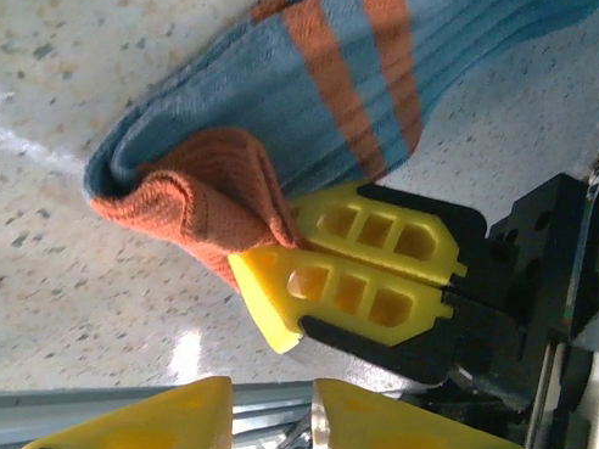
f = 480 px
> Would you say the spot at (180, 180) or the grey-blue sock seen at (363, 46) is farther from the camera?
The grey-blue sock seen at (363, 46).
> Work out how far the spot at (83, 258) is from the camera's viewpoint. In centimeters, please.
14.0 centimeters.
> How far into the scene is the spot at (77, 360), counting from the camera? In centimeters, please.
17.5 centimeters.
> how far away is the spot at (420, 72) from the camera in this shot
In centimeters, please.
15.5 centimeters.
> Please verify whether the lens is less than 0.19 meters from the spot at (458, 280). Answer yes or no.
Yes.
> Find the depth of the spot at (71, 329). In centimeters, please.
16.0 centimeters.
